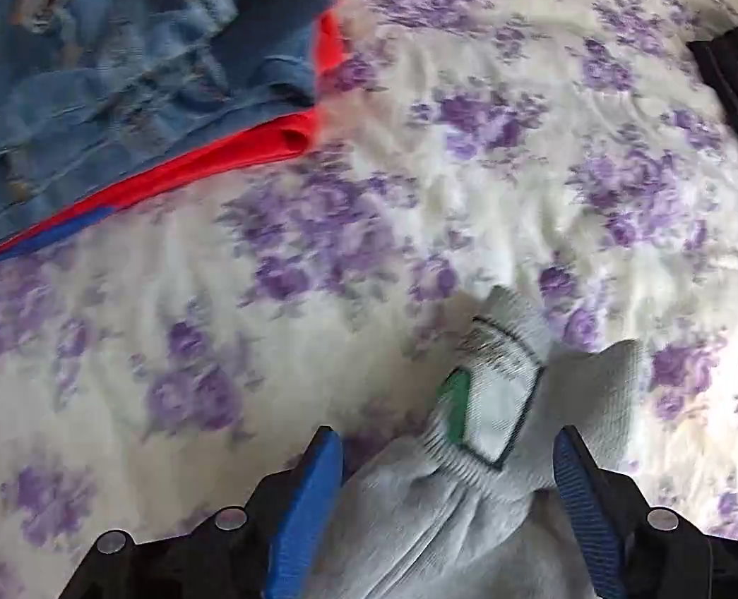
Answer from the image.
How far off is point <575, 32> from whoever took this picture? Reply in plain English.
Point <575, 32> appears at a camera distance of 21.8 centimeters.
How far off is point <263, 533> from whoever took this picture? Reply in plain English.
Point <263, 533> appears at a camera distance of 7.4 centimeters.
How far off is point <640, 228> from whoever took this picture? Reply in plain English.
Point <640, 228> appears at a camera distance of 18.8 centimeters.
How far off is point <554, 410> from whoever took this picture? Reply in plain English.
Point <554, 410> appears at a camera distance of 14.4 centimeters.
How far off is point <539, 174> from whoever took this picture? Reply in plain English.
Point <539, 174> appears at a camera distance of 18.8 centimeters.
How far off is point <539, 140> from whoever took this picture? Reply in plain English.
Point <539, 140> appears at a camera distance of 19.3 centimeters.
